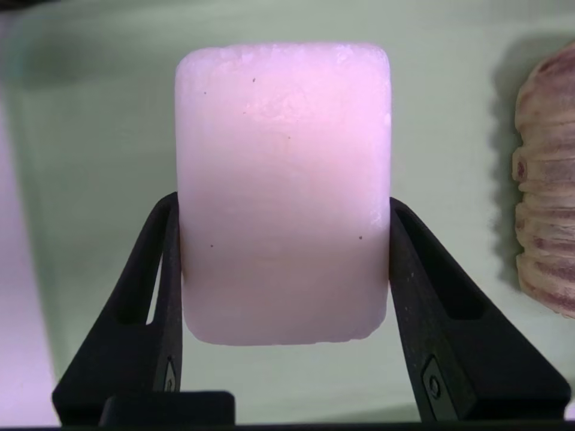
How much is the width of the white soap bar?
6.3 cm

